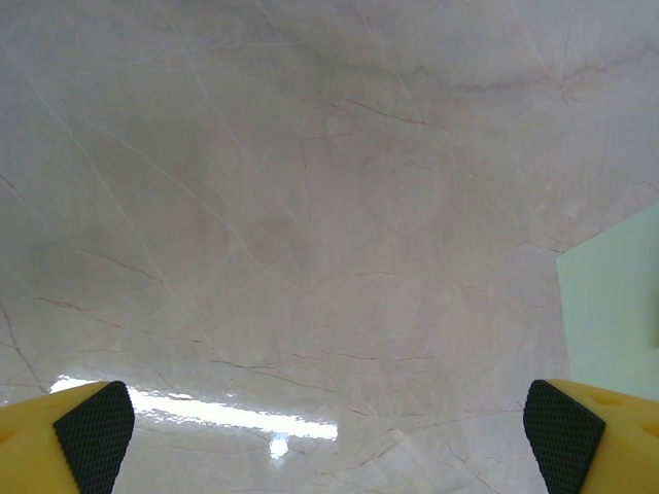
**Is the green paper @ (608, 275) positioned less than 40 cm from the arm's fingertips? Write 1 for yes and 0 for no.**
1

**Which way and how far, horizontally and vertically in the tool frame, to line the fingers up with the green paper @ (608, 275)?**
right 14.4 cm; down 2.9 cm

